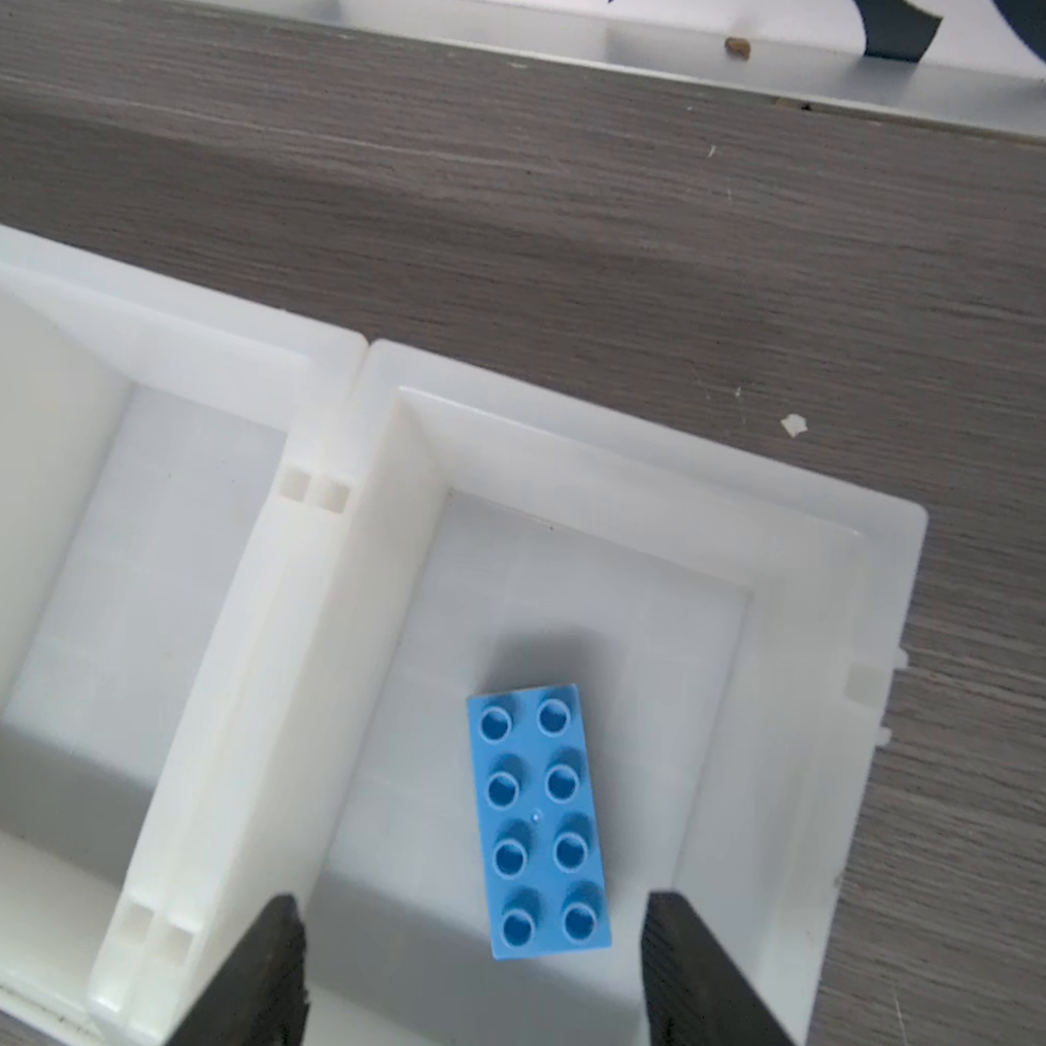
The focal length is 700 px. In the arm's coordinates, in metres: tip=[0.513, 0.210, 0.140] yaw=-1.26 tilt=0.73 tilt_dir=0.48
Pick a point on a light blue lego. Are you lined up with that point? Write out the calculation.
Light blue lego: pixel (538, 818)
Going straight down, the gripper lands at: (525, 828)
Error right in the picture ~ 0.003 m
Error up in the picture ~ 0.002 m
Picture right, in the arm's axes = (cos(yaw), sin(yaw)) = (cos(-1.26), sin(-1.26)) = (0.306, -0.952)
Picture up, in the arm's axes = (-sin(yaw), cos(yaw)) = (0.952, 0.306)
Move = error right * picture right + error up * picture up = 0.003 * (0.306, -0.952) + 0.002 * (0.952, 0.306) = (0.003, -0.002) m
Target = tip + move = (0.513, 0.210) + (0.003, -0.002) = (0.516, 0.208) m
Distance to move = sqrt(0.003**2 + (-0.002)**2) = 0.004 m
Lined up (within 0.02 m)? 0.004 < 0.02, so yes
